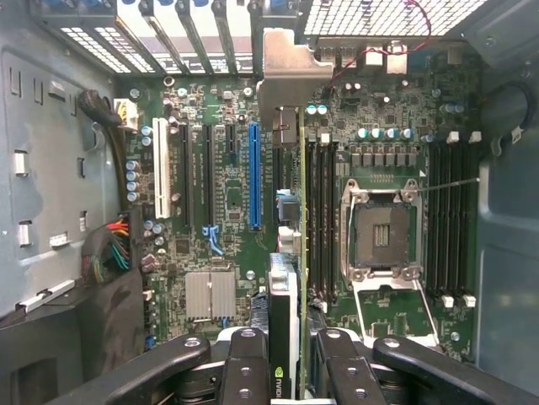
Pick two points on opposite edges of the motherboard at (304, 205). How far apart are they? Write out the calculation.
Physical span: about 31.3 cm
Opposite edges: (134, 205), (475, 205)
Span in the image = 475 - 134 = 341 px
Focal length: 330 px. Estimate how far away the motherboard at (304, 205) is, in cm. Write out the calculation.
Depth = focal length * physical span / span in the image = 330 * 31.3 / 341 = 30.3 cm
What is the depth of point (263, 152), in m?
0.297
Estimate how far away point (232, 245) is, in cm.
30.4
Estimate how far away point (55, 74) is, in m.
0.208
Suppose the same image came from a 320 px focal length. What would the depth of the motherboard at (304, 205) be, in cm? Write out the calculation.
Depth = focal length * physical span / span in the image = 320 * 31.3 / 341 = 29.4 cm
